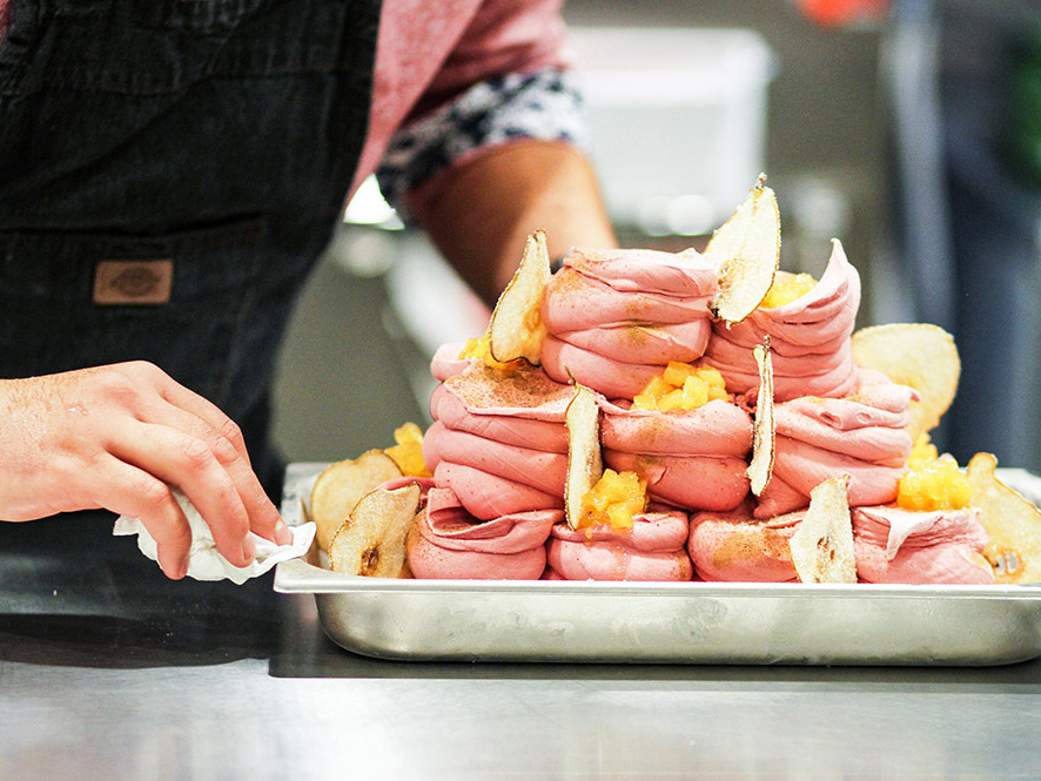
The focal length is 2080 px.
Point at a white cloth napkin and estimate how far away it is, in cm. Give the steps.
Pixel: (208, 552)
Edges: (114, 533), (300, 557)
Size in pixels = sqrt((300 - 114)**2 + (557 - 533)**2) = 188 px
True size ~ 11.3 cm
Depth = focal length * true size / size in pixels = 2080 * 11.3 / 188 = 125.0 cm
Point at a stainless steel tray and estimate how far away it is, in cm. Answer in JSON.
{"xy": [697, 610], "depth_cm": 123.5}
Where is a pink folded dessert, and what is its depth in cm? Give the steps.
Pixel: (625, 316)
Edges: (543, 348), (714, 282)
Size in pixels = sqrt((714 - 543)**2 + (348 - 282)**2) = 183 px
True size ~ 11.4 cm
Depth = focal length * true size / size in pixels = 2080 * 11.4 / 183 = 129.6 cm
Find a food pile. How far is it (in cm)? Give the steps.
Pixel: (686, 437)
Edges: (316, 484), (986, 455)
Size in pixels = sqrt((986 - 316)**2 + (484 - 455)**2) = 671 px
True size ~ 41.4 cm
Depth = focal length * true size / size in pixels = 2080 * 41.4 / 671 = 128.3 cm
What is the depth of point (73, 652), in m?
1.277
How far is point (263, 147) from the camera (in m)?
1.600
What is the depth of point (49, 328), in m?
1.570
